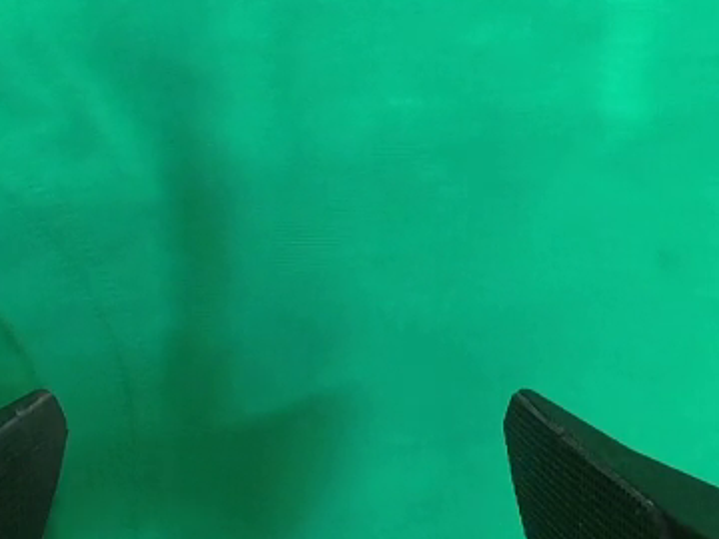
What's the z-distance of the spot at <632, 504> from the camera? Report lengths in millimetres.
approximately 92 millimetres
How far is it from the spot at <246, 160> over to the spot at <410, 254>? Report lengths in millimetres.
approximately 45 millimetres
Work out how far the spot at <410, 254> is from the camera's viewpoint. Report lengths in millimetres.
approximately 191 millimetres
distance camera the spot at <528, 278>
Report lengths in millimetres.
approximately 201 millimetres
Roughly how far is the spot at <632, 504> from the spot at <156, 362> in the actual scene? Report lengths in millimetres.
approximately 113 millimetres
